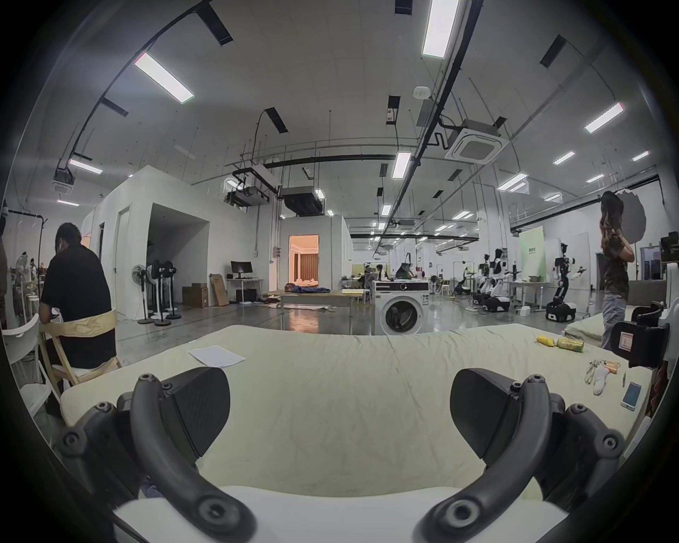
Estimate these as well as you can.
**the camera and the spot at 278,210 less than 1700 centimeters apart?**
Yes

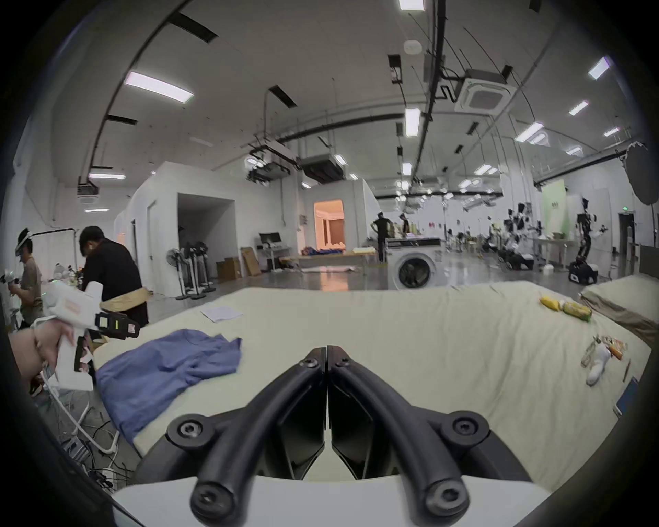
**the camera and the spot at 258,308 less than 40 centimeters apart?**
No

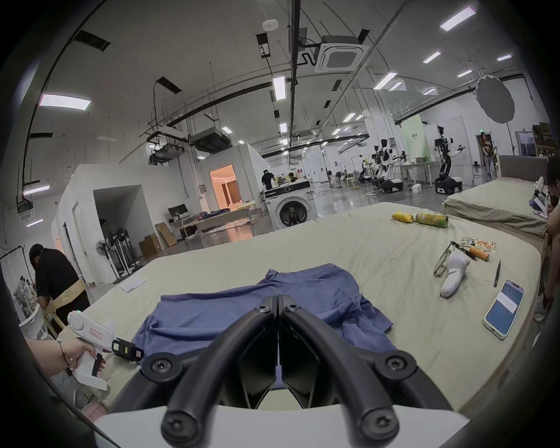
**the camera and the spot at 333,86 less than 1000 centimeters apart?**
Yes

